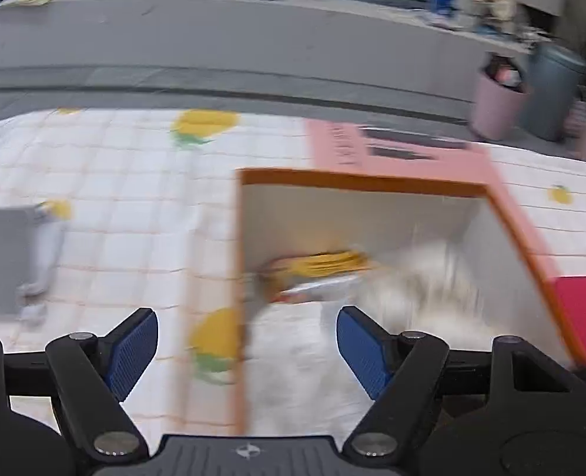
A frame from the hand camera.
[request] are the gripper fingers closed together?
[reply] no, they're apart
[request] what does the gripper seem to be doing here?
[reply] picking from or placing into an open container
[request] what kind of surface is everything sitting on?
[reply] white checked cloth with yellow fruit-like prints
[request] How far away does the orange-rimmed box at pixel (363,178) sit from the point where this was shot in m?
[reply] 0.331 metres, roughly.
[request] What is the range offset of pixel (324,20) behind pixel (29,260) in m?
[reply] It's 1.216 metres farther away.
[request] Camera-to-pixel (412,171) range in m?
[reply] It's about 0.539 metres away.
